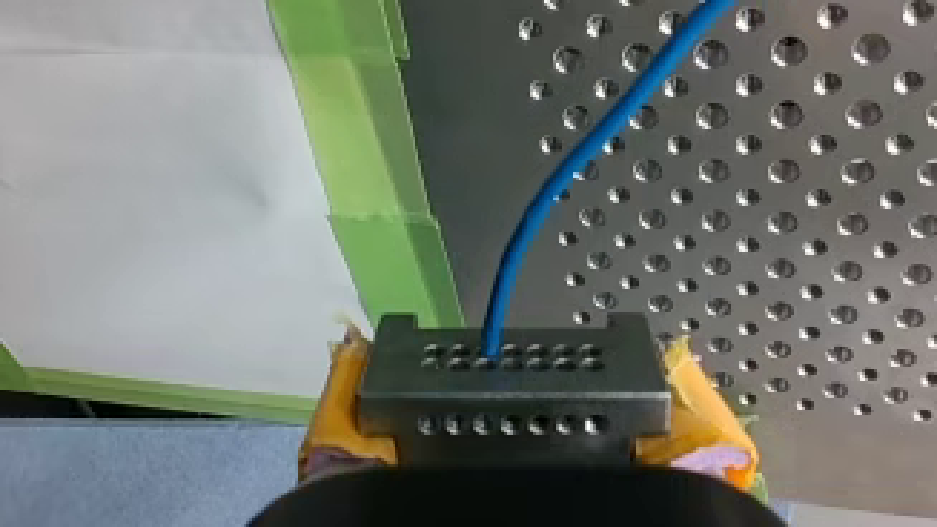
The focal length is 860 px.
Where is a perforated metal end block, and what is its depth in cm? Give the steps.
Location: (554, 405)
Edge pixels: (362, 389), (666, 389)
Size in the image = 666 − 362 = 304 px
Real size ≈ 3.8 cm
Distance = focal length × real size ÷ size in the image = 860 × 3.8 ÷ 304 = 10.8 cm
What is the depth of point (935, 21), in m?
0.218
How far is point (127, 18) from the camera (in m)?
0.294
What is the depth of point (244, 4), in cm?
27.3
